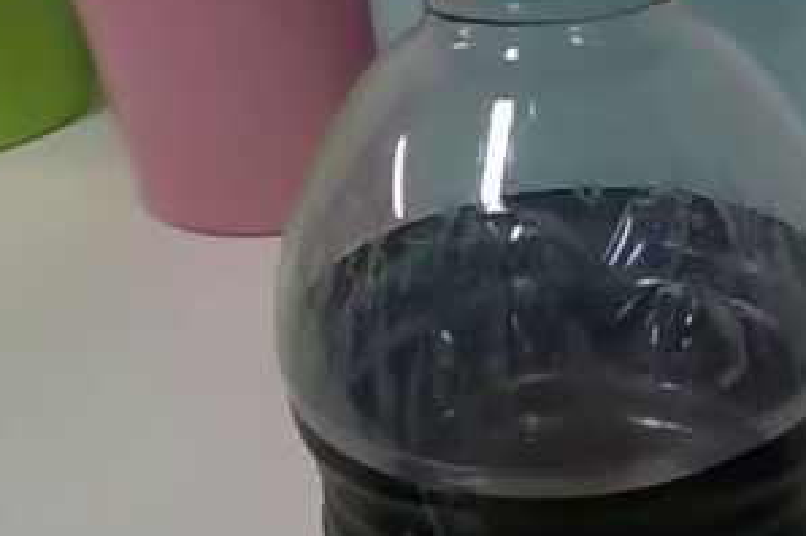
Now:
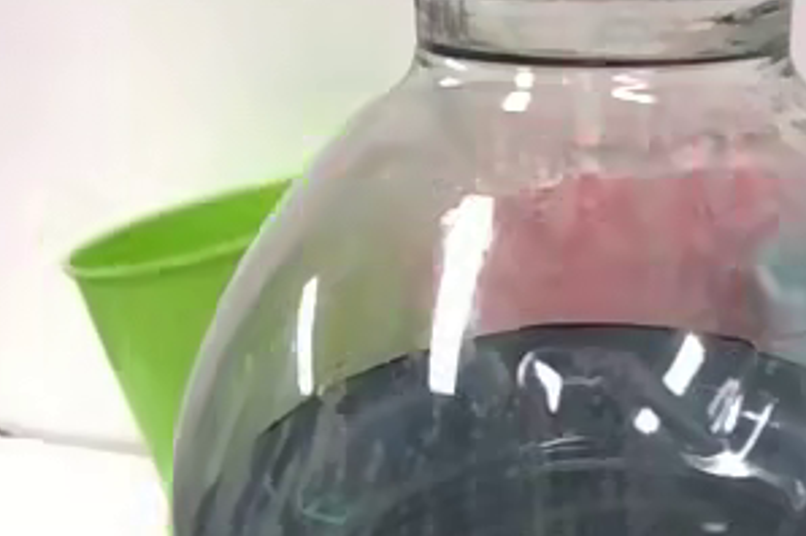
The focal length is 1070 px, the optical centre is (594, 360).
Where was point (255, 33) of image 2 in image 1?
out of view
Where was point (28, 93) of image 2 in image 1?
out of view
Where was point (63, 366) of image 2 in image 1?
out of view
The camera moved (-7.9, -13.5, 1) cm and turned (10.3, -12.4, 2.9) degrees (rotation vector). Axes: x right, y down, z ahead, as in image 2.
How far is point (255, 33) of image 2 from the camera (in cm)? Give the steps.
Match in image 1: out of view, so can't triangulate
Depth ≈ 60.8 cm
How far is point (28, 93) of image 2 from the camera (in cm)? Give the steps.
Match in image 1: out of view, so can't triangulate
Depth ≈ 73.9 cm
